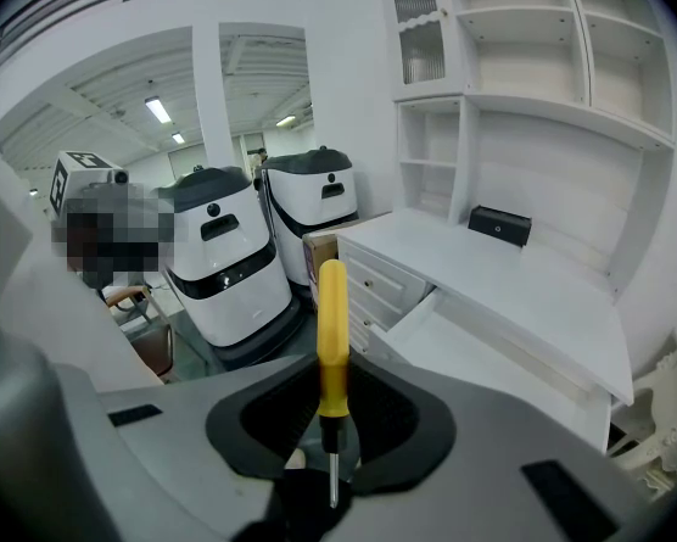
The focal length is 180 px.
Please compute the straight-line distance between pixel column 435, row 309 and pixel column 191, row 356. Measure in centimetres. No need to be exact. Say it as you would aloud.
one hundred fifty-two centimetres

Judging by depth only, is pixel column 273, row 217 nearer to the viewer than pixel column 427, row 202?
no

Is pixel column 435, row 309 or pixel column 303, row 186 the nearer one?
pixel column 435, row 309

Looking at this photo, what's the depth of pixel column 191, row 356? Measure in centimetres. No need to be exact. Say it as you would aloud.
one hundred four centimetres

